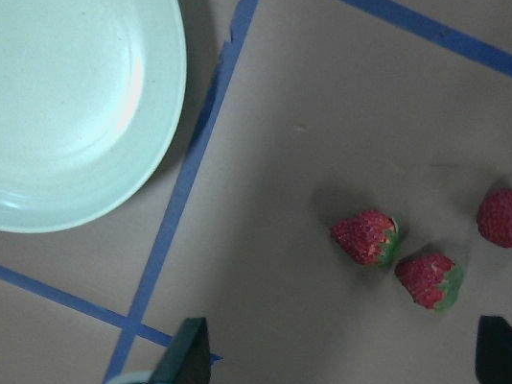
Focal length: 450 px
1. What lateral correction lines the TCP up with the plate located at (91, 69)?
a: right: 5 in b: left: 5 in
b
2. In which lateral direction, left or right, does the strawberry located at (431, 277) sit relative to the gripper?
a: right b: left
a
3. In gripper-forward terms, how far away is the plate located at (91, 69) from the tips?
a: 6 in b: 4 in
b
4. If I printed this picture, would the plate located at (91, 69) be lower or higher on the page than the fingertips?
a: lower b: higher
b
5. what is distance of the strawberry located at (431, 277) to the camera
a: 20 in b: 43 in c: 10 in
c
